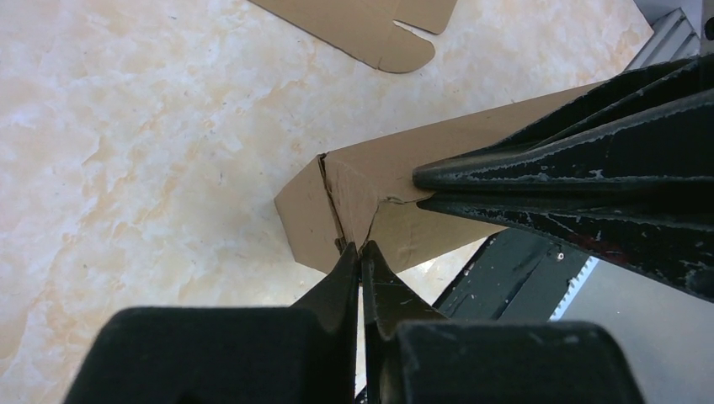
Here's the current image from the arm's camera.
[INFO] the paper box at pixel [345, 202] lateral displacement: left by 0.007m
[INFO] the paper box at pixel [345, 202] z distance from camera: 0.149m
